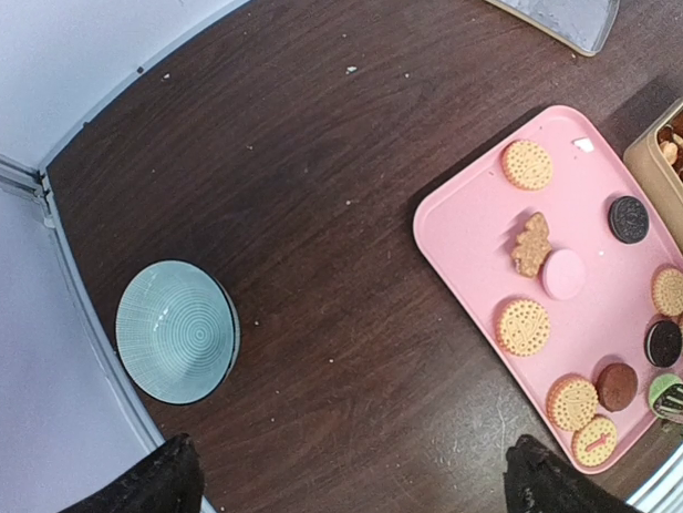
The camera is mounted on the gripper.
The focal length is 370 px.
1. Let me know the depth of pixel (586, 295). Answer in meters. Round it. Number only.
0.28
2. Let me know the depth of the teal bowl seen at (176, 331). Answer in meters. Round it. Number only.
0.29
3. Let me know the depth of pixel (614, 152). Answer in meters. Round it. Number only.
0.30
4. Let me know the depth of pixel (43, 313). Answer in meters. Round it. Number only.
0.32
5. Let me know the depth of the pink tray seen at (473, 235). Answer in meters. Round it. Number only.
0.30
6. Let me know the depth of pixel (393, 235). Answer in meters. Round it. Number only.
0.31
